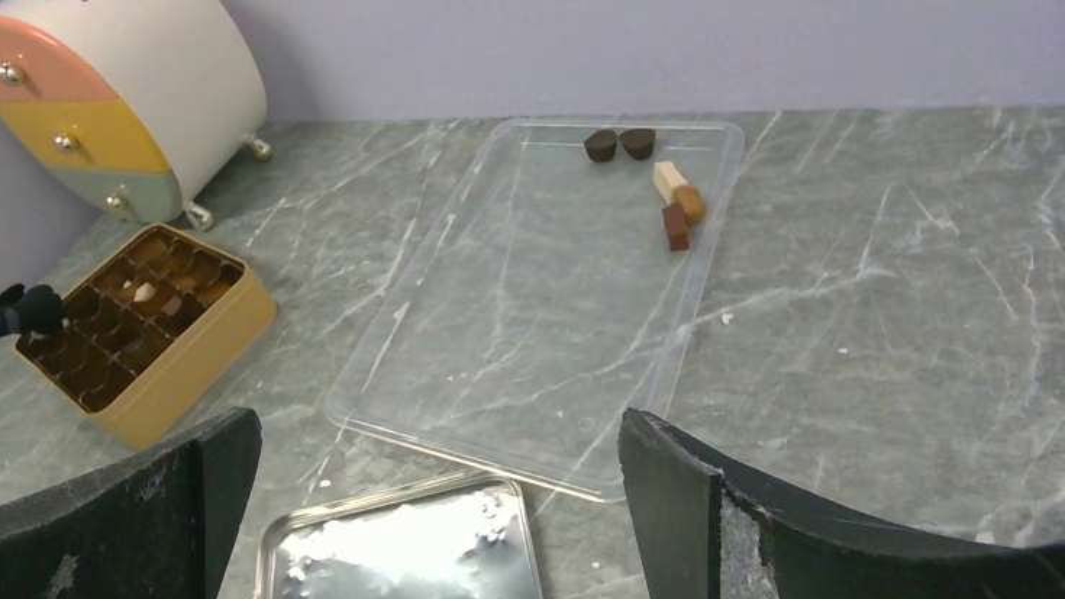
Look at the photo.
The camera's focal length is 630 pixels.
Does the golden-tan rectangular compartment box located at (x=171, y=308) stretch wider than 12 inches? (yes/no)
No.
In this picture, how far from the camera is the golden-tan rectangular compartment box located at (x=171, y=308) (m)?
0.566 meters.
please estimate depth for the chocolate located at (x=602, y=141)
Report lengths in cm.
59.2 centimeters.
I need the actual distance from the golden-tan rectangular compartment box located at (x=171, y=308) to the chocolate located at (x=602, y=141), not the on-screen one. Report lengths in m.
0.426 meters.
